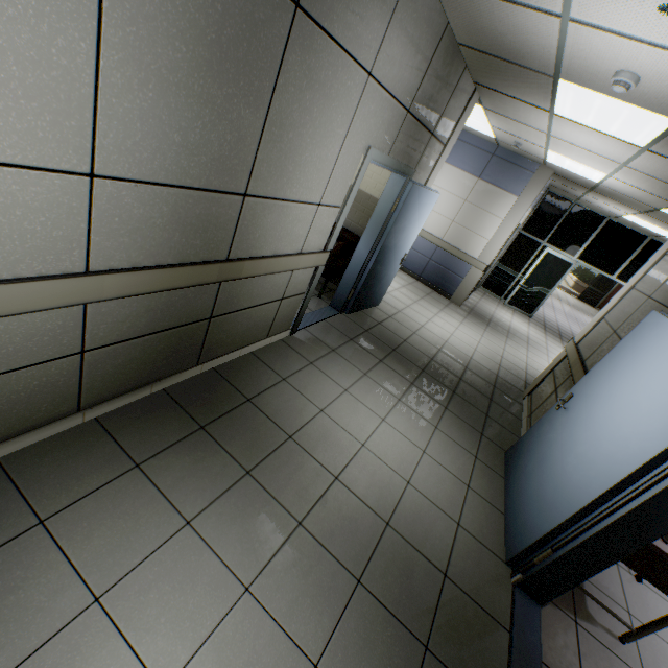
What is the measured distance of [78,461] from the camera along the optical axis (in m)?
2.01

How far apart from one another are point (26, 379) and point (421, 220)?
15.9 ft

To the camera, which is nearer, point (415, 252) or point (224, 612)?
point (224, 612)

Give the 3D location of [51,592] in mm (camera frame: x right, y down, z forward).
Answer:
(-1293, 1183, 1529)

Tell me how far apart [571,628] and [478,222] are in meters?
7.10

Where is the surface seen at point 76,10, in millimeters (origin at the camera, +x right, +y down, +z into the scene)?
(-866, -1087, 1124)

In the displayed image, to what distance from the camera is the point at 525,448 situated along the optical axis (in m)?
3.45

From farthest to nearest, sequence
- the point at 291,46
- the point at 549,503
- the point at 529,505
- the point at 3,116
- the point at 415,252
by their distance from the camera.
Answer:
the point at 415,252 → the point at 529,505 → the point at 549,503 → the point at 291,46 → the point at 3,116

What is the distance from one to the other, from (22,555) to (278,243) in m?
2.41

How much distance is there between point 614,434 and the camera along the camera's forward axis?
7.84ft

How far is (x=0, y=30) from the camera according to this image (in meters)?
1.02

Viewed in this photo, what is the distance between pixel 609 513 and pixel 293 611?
2030 millimetres

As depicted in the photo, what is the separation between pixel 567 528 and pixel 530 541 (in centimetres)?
31

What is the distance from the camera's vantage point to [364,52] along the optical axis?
7.59ft

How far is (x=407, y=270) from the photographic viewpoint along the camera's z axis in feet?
28.3

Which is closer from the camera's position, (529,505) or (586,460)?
(586,460)

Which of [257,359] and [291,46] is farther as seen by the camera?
[257,359]

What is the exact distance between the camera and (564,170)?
625cm

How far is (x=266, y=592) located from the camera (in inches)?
73.4

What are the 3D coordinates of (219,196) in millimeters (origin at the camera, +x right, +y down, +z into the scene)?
(-700, -841, 2047)

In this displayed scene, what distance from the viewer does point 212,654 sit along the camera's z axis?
5.18 ft

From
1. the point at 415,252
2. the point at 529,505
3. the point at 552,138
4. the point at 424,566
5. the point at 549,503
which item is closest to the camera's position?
the point at 424,566

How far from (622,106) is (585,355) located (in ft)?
9.03
